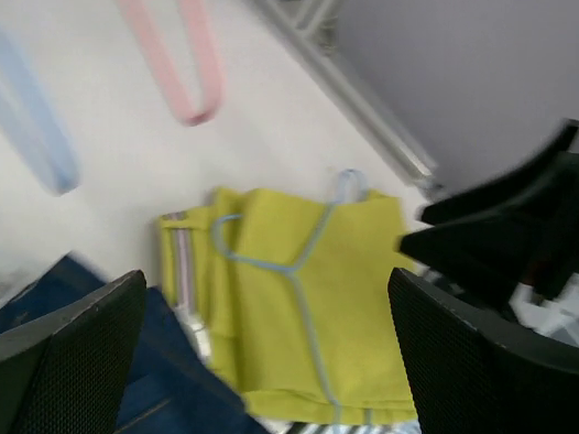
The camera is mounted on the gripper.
From where the camera sits, does the surface at (400, 74) lie nearer than the surface at (102, 249)?
Nope
The surface at (45, 242) nearer to the lens than the surface at (523, 252)?
Nope
What's the depth of the surface at (230, 261) in this frame?
45.1 centimeters
i need the depth for the surface at (227, 173)
55.6 centimeters
What's the depth of the surface at (356, 3) in this frame?
73.2 centimeters
What's the 3D distance the surface at (400, 74) to the surface at (227, 173)?
37.8 centimeters
